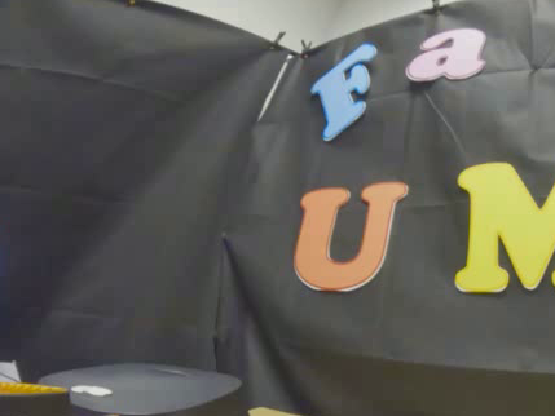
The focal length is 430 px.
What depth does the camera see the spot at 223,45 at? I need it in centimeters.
Roughly 170.1cm from the viewpoint.
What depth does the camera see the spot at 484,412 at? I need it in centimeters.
Roughly 63.7cm from the viewpoint.
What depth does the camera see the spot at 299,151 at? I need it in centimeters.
Roughly 135.6cm from the viewpoint.
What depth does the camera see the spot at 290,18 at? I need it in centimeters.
Roughly 210.8cm from the viewpoint.
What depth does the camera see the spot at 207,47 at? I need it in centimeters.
Roughly 164.5cm from the viewpoint.
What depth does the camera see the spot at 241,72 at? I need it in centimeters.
Roughly 171.3cm from the viewpoint.
